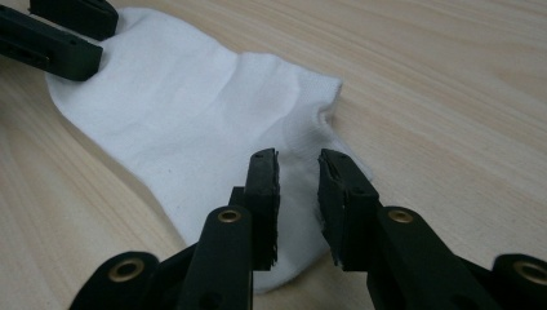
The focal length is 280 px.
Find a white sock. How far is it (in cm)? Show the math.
Location: (185, 105)
Opposite edges: (154, 194), (288, 63)
Span in the image = sqrt((288 - 154)^2 + (194 - 63)^2) = 187 px
Physical span: about 8.4 cm
Distance = focal length * physical span / span in the image = 280 * 8.4 / 187 = 12.6 cm
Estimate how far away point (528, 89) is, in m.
0.13
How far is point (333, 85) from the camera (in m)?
0.12
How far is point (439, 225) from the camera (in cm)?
10.6
